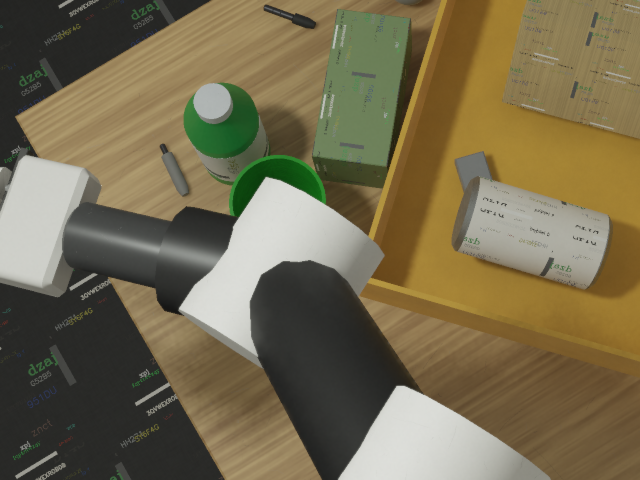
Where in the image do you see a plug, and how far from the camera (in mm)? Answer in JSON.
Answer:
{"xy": [291, 17], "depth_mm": 1290}

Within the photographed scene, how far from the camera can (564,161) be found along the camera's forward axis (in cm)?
124.6

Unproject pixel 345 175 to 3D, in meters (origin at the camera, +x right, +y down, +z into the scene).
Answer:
(0.022, -0.056, 1.232)

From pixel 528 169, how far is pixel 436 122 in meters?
0.09

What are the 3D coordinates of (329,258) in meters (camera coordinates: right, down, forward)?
(0.006, 0.011, 0.841)

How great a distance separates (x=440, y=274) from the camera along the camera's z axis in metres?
1.23

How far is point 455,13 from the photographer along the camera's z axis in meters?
1.28

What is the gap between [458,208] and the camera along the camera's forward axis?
124.4 centimetres

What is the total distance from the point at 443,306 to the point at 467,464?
0.51 m

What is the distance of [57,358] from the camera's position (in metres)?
2.08

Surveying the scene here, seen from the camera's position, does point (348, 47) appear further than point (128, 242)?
Yes

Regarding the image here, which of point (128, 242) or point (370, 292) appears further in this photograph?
point (370, 292)

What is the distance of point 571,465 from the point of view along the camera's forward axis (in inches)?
46.84

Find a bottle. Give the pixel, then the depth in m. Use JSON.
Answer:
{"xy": [225, 130], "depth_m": 1.152}

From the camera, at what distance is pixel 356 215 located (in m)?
1.25

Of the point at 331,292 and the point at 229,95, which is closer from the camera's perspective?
the point at 331,292

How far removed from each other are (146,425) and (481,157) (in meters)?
0.97

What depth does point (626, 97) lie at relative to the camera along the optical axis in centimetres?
118.7

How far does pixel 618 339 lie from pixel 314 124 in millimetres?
327
